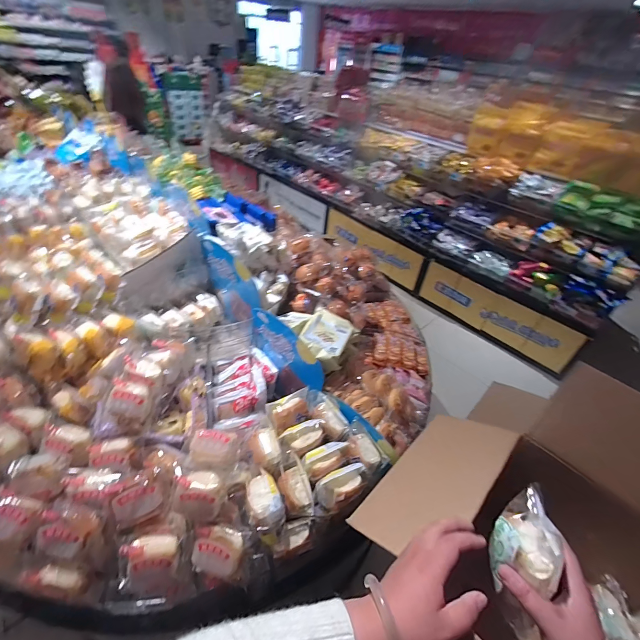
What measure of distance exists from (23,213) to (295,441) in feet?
3.690

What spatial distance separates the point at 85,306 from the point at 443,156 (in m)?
2.449

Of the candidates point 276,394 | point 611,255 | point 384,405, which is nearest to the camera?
point 384,405

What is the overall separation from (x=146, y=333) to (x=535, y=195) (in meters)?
2.309

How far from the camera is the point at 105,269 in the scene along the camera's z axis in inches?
34.90

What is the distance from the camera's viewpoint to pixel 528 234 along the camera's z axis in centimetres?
216.6

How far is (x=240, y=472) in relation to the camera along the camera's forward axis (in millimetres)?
672

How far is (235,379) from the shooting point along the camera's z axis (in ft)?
2.838

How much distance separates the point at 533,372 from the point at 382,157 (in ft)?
6.411

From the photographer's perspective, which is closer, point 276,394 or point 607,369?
point 276,394

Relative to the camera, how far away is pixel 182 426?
74.5cm

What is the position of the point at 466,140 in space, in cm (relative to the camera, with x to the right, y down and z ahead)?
(105.1, -128.4, 235.9)

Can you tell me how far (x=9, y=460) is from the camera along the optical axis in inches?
25.38

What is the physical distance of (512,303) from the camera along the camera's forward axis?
7.392 ft

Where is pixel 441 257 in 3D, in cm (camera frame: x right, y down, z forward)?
(88.9, -45.7, 241.1)

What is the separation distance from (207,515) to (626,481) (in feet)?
2.666

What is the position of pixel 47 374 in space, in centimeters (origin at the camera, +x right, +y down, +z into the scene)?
(-60.5, 12.1, 73.1)

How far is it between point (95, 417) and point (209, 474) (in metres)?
0.303

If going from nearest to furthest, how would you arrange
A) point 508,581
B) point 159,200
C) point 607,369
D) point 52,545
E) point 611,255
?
1. point 508,581
2. point 52,545
3. point 159,200
4. point 611,255
5. point 607,369

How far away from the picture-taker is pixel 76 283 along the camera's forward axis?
81.7 cm

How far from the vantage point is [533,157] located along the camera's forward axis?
2133 mm

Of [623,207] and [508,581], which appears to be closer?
[508,581]
